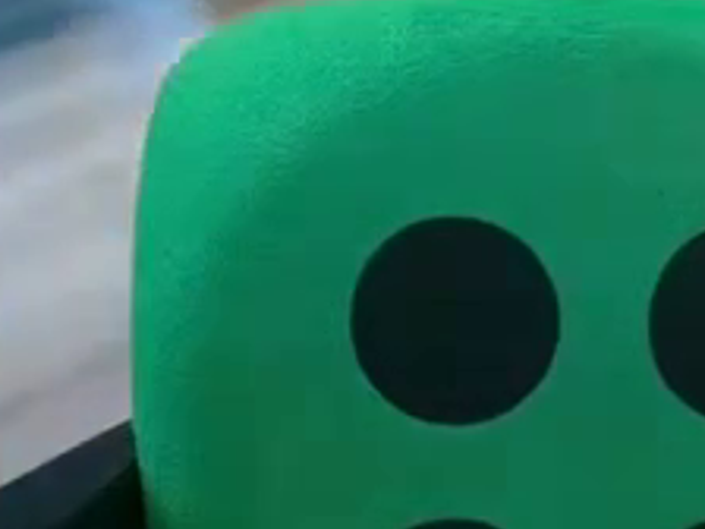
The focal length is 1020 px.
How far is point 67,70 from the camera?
411 mm

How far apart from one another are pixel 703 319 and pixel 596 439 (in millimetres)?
13

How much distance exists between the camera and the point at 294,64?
81 mm

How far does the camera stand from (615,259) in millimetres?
80

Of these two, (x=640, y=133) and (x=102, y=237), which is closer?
(x=640, y=133)

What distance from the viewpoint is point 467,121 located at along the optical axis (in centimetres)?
7.9

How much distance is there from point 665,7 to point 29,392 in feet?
1.052

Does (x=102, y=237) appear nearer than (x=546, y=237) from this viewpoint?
No

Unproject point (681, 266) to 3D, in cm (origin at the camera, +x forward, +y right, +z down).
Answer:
(8.0, 2.7, 0.0)

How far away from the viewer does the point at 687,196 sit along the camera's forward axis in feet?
0.260

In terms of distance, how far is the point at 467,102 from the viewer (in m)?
0.079

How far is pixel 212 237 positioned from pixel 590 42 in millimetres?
33

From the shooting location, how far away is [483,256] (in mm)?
80

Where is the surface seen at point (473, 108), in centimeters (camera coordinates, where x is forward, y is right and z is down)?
(7.9, 1.0, -1.2)

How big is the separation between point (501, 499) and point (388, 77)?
0.035m

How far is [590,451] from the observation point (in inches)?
3.22

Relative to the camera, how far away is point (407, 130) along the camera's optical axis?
80 millimetres

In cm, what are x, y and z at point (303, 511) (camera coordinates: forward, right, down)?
(8.3, -0.4, 2.0)

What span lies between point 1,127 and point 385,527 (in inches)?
13.88

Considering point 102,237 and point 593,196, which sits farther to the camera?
point 102,237
